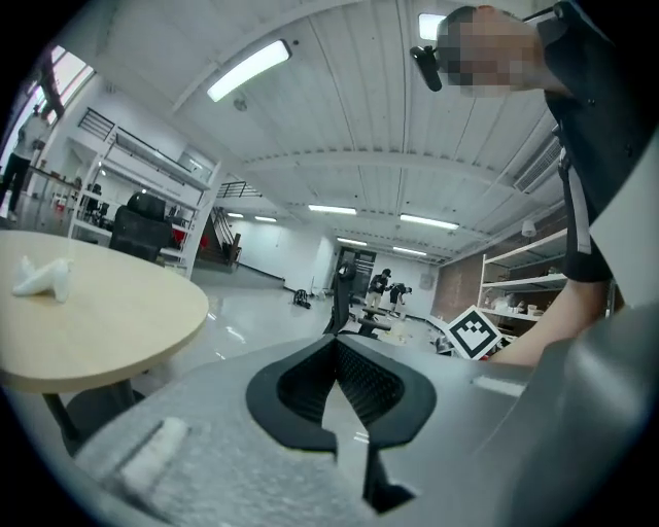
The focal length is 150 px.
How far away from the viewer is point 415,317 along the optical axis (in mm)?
5497

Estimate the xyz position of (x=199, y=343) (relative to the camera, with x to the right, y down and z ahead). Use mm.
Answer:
(-1261, 804, 1103)

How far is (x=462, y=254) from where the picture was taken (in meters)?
4.129

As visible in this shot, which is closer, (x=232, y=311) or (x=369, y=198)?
(x=232, y=311)

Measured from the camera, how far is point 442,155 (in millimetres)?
1637

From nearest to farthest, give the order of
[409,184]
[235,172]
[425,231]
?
[409,184] → [235,172] → [425,231]

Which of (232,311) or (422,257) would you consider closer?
(232,311)

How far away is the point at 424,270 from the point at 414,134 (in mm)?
5262

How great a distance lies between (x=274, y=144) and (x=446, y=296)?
254.80 inches

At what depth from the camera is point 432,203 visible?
273.7cm

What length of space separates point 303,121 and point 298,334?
3.079 m

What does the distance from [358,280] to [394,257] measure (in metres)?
1.698

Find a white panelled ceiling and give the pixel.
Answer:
(361,104)

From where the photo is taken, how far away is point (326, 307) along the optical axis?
4.493 meters

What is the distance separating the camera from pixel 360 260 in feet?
19.699

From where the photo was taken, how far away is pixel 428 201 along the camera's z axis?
2.725m

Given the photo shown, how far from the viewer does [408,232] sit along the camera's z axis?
4.523m

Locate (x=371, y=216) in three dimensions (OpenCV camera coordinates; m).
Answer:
(1.037, -1.122, 3.964)
